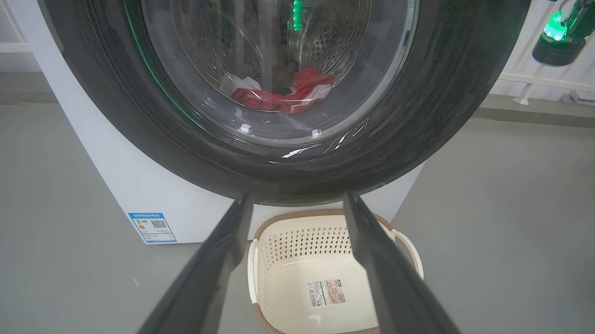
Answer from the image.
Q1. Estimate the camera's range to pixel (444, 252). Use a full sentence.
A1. Pixel (444, 252) lies at roughly 563 millimeters from the camera.

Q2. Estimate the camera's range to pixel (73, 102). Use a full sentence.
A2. Pixel (73, 102) lies at roughly 279 millimeters from the camera.

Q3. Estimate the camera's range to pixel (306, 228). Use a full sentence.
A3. Pixel (306, 228) lies at roughly 481 millimeters from the camera.

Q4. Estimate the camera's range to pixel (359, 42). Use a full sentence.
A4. Pixel (359, 42) lies at roughly 319 millimeters from the camera.

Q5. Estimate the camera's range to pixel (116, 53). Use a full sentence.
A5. Pixel (116, 53) lies at roughly 232 millimeters from the camera.

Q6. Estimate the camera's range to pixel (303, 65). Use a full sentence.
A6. Pixel (303, 65) lies at roughly 386 millimeters from the camera.

